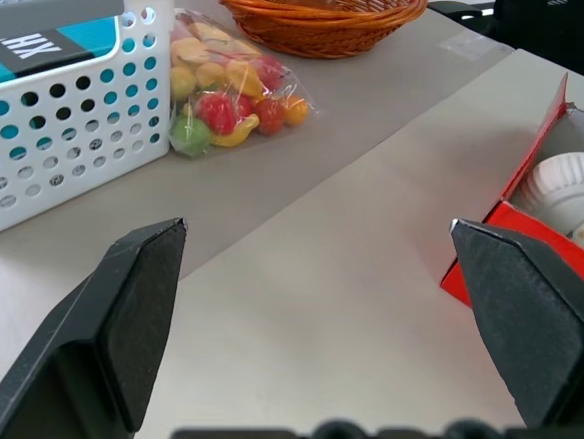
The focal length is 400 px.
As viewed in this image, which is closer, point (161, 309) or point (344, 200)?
point (161, 309)

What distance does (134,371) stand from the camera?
6.9 cm

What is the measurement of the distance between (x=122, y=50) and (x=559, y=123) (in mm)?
332

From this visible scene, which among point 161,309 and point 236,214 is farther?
point 236,214

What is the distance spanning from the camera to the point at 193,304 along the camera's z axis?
212 millimetres

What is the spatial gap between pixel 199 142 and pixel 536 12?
964mm

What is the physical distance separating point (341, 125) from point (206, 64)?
12.4 cm

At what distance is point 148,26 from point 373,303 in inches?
7.57

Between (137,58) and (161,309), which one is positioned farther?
(137,58)

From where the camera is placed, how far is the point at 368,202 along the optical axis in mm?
285

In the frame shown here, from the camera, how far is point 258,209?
265mm

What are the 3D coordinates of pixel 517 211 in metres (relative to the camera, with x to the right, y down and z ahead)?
(0.118, -0.004, 0.207)

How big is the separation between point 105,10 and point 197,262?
0.133 meters

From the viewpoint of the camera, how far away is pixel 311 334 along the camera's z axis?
21.0 cm

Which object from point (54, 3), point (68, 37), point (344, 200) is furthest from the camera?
point (344, 200)

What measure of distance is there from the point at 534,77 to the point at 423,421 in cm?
46.8

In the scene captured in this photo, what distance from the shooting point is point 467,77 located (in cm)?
45.7

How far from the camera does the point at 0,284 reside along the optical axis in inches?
8.10

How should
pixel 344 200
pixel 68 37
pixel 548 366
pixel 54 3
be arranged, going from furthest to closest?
pixel 344 200, pixel 68 37, pixel 54 3, pixel 548 366

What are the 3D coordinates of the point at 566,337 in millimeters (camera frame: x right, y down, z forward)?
(44, 19, 64)

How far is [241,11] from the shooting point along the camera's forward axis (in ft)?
1.212

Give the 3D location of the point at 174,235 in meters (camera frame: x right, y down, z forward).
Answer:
(-0.028, 0.004, 0.094)

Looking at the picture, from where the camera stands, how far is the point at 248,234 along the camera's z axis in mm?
250
